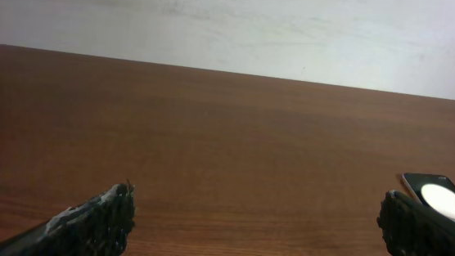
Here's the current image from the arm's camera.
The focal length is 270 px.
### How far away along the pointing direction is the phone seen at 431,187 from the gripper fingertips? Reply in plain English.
The forward offset of the phone seen at 431,187 from the gripper's fingertips along the approach axis is 206 mm.

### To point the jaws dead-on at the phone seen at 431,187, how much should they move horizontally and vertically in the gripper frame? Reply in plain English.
The in-plane displacement from the gripper axis to the phone seen at 431,187 amounts to 232 mm to the right and 183 mm down.

